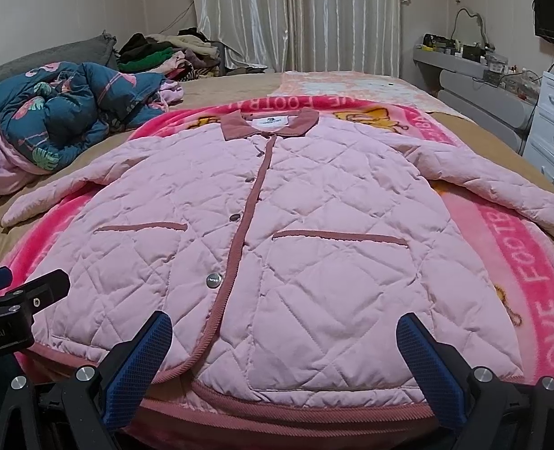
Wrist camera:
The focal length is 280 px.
Which is farther from the spot the photo was taken from, the point at x=276, y=11 or the point at x=205, y=241?
point at x=276, y=11
Say which is nearer to the lens: the point at x=367, y=427 or the point at x=207, y=198.
point at x=367, y=427
Which has the larger depth value, the point at x=170, y=29 or the point at x=113, y=177?
point at x=170, y=29
The point at x=349, y=84 — depth? [mm] Digits only.
1235
how far between the point at x=276, y=11 and the point at x=349, y=84
[mm] Digits only.
1744
